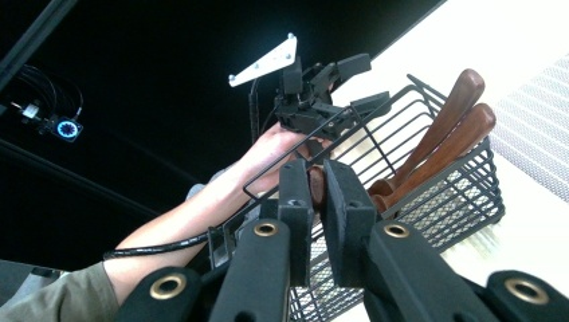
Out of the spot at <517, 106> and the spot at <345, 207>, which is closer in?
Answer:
the spot at <345, 207>
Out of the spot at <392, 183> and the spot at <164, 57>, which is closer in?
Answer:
the spot at <392, 183>
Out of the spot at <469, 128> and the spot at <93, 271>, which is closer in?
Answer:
the spot at <469, 128>
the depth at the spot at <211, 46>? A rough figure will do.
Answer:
40 in
